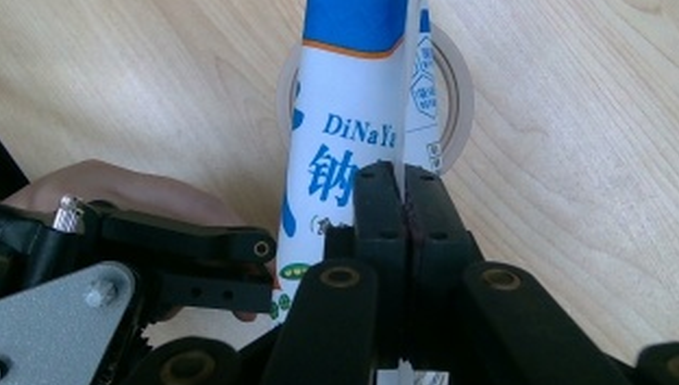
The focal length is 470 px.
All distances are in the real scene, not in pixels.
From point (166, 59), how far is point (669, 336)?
0.339 metres

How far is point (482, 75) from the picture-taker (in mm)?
274

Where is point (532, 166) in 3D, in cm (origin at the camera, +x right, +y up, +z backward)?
(11.3, 1.5, -27.2)

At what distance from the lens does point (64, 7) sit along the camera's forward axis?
0.962 ft

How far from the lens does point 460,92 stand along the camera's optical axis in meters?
0.186

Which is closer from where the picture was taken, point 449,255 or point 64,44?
point 449,255

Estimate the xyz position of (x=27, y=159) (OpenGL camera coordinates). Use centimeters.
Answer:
(-19.2, 2.0, -29.5)

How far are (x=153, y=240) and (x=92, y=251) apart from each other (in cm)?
1.7

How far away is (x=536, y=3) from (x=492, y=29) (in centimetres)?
2.9

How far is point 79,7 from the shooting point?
29.3cm

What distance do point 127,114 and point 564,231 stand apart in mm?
270

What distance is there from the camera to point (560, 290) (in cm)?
27.1

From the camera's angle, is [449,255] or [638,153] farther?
[638,153]

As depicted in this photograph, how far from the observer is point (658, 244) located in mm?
267

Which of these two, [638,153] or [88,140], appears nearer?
[638,153]

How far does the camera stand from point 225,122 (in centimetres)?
28.6

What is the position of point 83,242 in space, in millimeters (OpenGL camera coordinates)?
(-75, -15, -140)

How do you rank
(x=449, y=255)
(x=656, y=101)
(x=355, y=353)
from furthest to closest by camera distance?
(x=656, y=101) → (x=449, y=255) → (x=355, y=353)

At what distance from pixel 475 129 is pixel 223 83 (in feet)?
0.501

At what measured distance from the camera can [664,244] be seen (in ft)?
0.874

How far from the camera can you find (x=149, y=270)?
0.490 ft

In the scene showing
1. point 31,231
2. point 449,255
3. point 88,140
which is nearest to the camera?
point 449,255

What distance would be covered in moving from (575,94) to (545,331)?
9.75 inches
